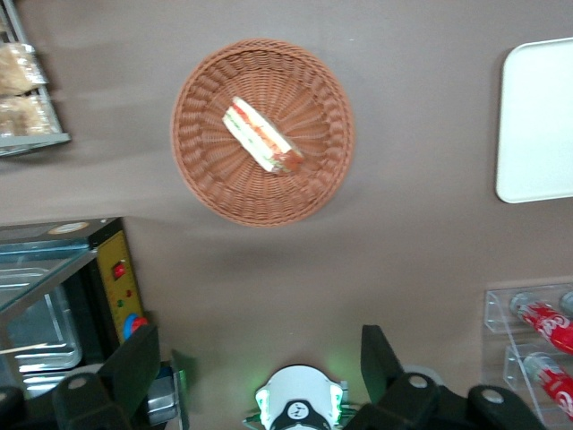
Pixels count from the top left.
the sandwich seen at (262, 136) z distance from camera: 51.1 cm
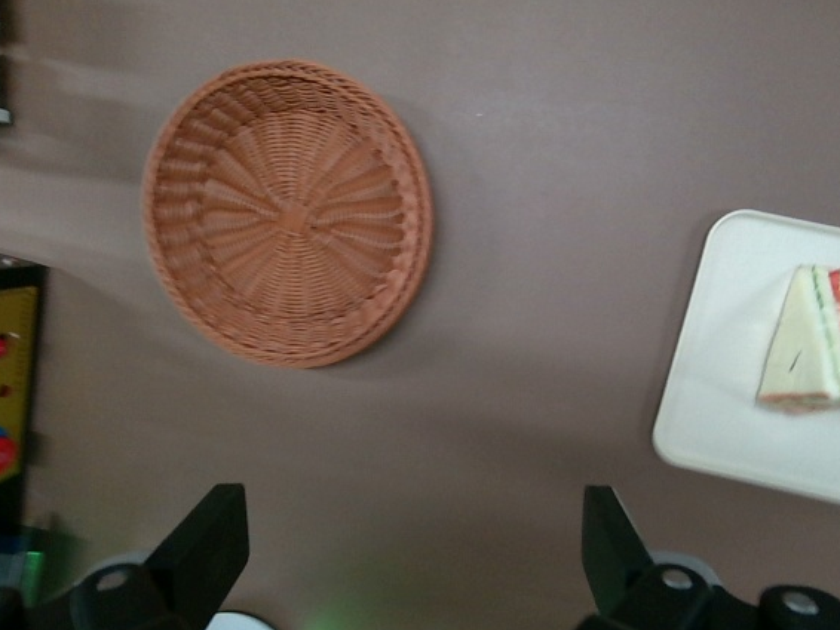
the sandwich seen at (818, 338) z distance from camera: 50.1 cm
